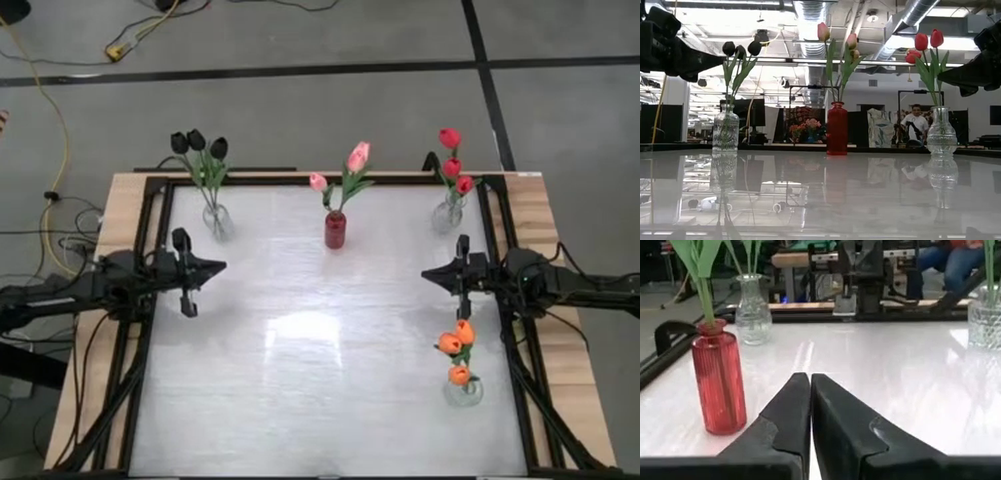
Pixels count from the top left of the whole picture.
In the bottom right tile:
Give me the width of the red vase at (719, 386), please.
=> About 5.2 cm across.
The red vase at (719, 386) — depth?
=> Roughly 38.1 cm from the viewpoint.
